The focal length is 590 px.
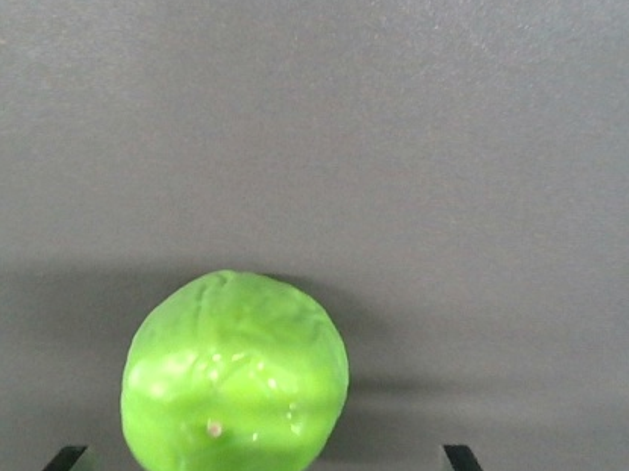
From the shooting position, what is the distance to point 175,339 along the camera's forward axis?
0.525 ft

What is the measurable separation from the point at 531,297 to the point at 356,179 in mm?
79

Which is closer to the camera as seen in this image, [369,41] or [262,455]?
[262,455]

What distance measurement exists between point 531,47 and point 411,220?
0.241 feet

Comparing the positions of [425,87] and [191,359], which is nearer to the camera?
[191,359]

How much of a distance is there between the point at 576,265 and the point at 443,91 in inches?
3.20

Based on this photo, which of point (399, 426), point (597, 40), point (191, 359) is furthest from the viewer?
point (399, 426)

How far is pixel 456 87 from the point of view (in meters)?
0.214

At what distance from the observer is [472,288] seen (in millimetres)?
223

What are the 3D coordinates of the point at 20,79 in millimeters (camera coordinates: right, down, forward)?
(-112, -60, 221)

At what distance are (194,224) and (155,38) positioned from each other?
7.0 centimetres

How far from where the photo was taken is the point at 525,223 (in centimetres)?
21.9

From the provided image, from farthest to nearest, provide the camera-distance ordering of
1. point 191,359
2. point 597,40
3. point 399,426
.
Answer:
1. point 399,426
2. point 597,40
3. point 191,359

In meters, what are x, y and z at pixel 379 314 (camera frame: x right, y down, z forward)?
(0.025, 0.030, 0.226)

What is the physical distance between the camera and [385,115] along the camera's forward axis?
0.217 metres

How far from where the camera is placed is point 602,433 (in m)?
0.228

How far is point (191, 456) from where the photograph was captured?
0.508ft

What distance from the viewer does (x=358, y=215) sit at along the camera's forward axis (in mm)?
222

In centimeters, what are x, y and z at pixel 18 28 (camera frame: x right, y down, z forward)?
(-11.1, -7.8, 21.9)

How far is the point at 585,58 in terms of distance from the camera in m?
0.211

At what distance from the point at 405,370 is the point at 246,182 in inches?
3.75

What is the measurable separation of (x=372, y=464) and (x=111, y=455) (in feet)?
0.357

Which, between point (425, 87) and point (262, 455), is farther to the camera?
point (425, 87)
